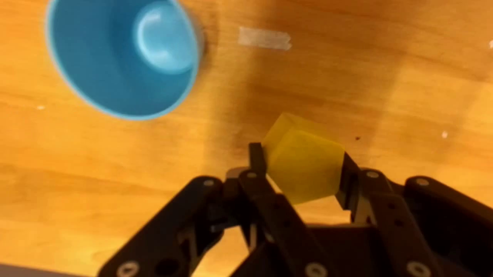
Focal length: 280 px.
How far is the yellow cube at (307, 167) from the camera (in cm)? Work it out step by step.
Actual size ≈ 4.8 cm
Endpoints: (265, 136), (338, 190)
Apparent size = √((338 - 265)² + (190 - 136)²) = 91 px
Distance = focal length × actual size / apparent size = 280 × 4.8 / 91 = 14.8 cm
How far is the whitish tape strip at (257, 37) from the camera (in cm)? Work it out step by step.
Actual size ≈ 4.1 cm
Endpoints: (238, 35), (289, 42)
Apparent size = √((289 - 238)² + (42 - 35)²) = 51 px
Distance = focal length × actual size / apparent size = 280 × 4.1 / 51 = 22.5 cm
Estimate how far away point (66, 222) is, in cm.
31.4
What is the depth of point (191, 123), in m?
0.259
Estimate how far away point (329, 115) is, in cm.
24.9
